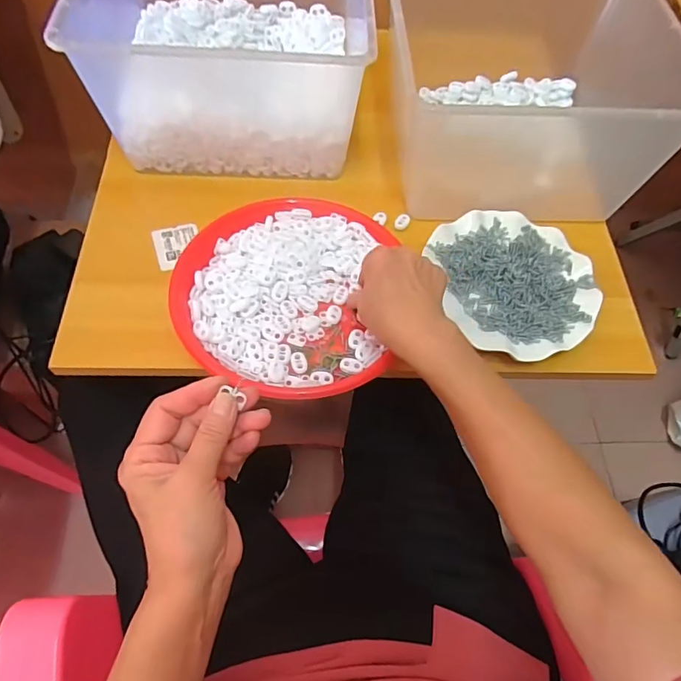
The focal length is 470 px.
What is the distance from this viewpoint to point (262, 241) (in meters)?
0.502

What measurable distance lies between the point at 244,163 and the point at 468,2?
33.8 centimetres

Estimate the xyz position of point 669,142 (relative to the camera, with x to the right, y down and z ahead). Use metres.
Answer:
(0.321, -0.185, 0.495)

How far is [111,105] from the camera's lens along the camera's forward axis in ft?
1.781

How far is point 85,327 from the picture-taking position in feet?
1.572

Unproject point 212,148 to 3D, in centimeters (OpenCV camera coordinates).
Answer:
(-13.9, -20.0, 55.1)

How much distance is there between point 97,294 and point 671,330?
43.22 inches

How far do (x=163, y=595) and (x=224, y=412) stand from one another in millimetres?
111

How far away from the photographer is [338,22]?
2.185ft

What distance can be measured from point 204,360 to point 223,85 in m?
0.315

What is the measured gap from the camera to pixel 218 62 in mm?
548

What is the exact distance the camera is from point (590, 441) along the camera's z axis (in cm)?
92.5

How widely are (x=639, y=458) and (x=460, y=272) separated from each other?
753 millimetres

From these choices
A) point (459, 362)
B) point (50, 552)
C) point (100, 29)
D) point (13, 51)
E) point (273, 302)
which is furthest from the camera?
point (13, 51)

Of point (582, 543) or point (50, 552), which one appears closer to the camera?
point (582, 543)

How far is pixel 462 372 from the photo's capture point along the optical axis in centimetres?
35.3

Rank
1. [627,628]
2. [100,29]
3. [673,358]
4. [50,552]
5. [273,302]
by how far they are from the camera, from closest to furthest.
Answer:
[627,628] → [273,302] → [100,29] → [50,552] → [673,358]

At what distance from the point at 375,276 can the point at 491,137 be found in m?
0.322

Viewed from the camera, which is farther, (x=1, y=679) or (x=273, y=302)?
(x=273, y=302)

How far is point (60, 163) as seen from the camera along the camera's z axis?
1.086 metres

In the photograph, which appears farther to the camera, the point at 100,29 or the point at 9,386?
the point at 9,386

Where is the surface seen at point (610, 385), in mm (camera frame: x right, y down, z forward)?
(600, 112, 1034)

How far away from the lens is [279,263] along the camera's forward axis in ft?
1.616
